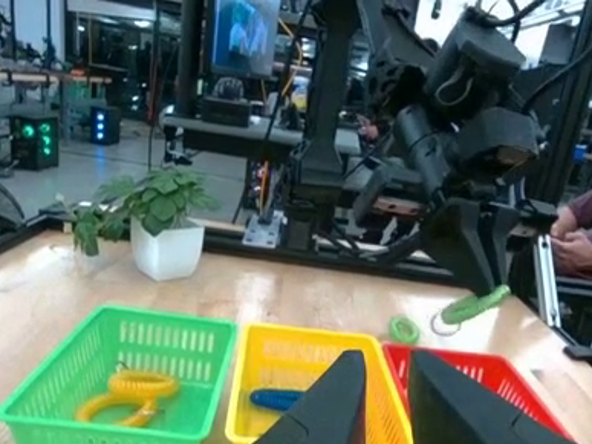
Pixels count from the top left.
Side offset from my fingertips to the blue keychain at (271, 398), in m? 0.061 m left to line up with the blue keychain at (271, 398).
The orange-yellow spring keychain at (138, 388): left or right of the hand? Pretty sure it's left.
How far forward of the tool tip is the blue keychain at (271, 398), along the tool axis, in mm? About 239 mm, forward only.
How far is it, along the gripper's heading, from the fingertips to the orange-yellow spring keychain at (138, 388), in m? 0.217 m along the approach axis.
